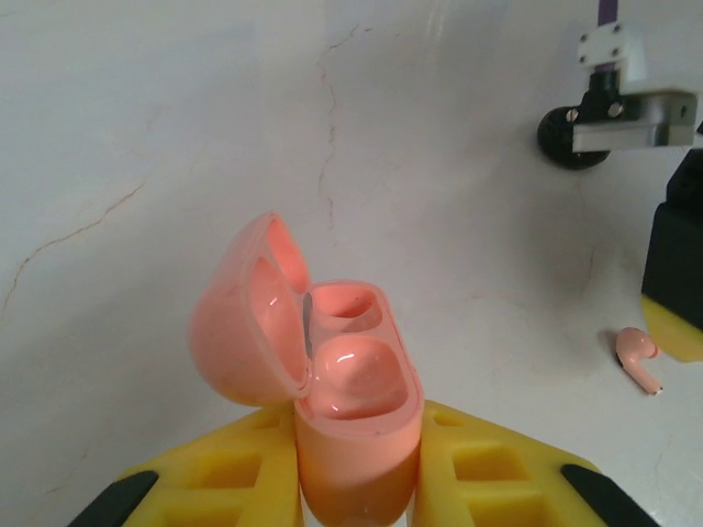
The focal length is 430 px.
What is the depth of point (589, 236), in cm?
25.9
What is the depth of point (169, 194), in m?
0.24
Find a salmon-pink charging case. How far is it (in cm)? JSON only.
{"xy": [265, 343], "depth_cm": 6.4}
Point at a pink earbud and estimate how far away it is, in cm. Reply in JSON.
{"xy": [635, 346], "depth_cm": 21.0}
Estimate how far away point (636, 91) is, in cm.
18.1
